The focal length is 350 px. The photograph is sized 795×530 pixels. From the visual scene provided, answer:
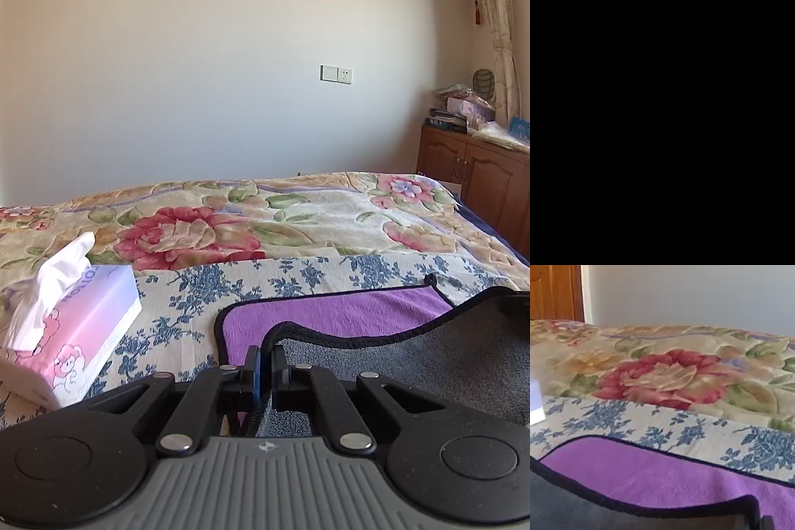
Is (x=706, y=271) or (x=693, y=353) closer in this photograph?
(x=693, y=353)

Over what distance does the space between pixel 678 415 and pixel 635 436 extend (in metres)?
0.053

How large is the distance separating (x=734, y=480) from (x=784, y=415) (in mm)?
182

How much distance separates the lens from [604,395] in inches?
20.75

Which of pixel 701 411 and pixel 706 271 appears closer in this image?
pixel 701 411

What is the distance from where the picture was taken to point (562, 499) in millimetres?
185

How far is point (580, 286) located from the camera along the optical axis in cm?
176.8

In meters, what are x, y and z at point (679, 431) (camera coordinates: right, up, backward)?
(0.017, -0.034, -0.354)

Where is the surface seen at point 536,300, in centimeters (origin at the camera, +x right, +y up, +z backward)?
(-62.1, 46.1, -156.3)

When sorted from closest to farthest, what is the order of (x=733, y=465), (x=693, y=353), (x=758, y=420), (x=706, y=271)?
(x=733, y=465) → (x=758, y=420) → (x=693, y=353) → (x=706, y=271)

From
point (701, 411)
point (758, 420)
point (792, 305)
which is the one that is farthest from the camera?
point (792, 305)

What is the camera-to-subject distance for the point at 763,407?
44.5 centimetres

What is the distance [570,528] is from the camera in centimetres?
17.2

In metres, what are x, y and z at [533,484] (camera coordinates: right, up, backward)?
(-0.078, -0.047, -0.193)

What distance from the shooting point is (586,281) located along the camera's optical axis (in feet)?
5.839

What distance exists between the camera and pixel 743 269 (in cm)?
132.9

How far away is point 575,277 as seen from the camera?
1.727 metres

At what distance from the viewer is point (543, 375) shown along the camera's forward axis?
652mm

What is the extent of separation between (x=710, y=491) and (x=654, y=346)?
0.495 meters

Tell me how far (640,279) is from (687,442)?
56.17 inches

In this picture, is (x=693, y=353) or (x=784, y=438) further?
(x=693, y=353)

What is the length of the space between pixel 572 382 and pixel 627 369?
0.099 m

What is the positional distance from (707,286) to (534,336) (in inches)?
33.73
